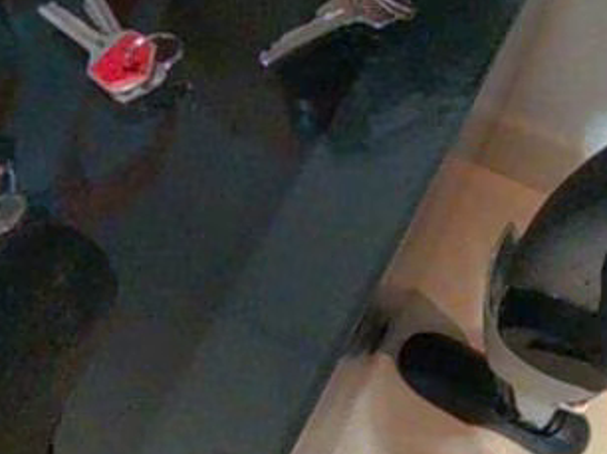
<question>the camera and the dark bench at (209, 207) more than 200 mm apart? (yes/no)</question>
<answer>yes</answer>
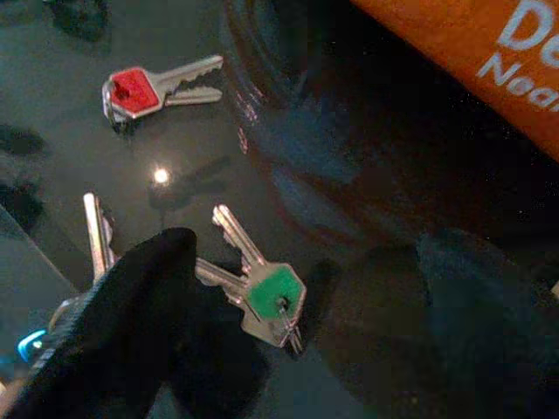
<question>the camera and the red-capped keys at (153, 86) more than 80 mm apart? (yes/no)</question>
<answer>yes</answer>
